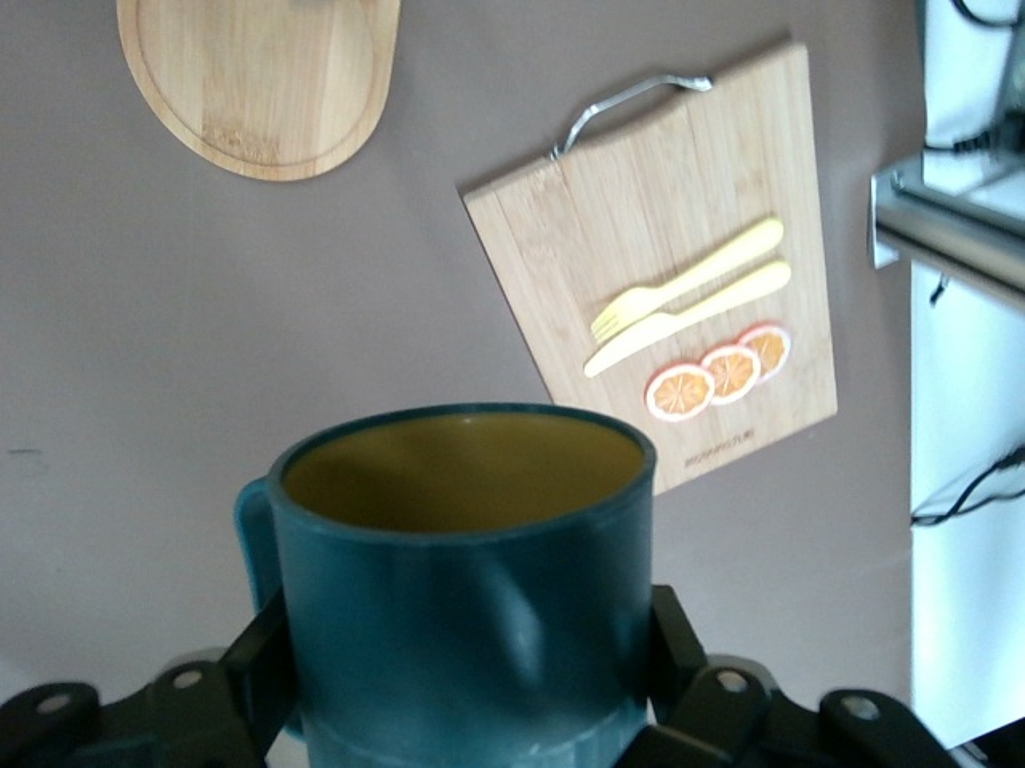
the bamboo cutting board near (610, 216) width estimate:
0.237 m
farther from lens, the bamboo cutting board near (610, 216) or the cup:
The bamboo cutting board
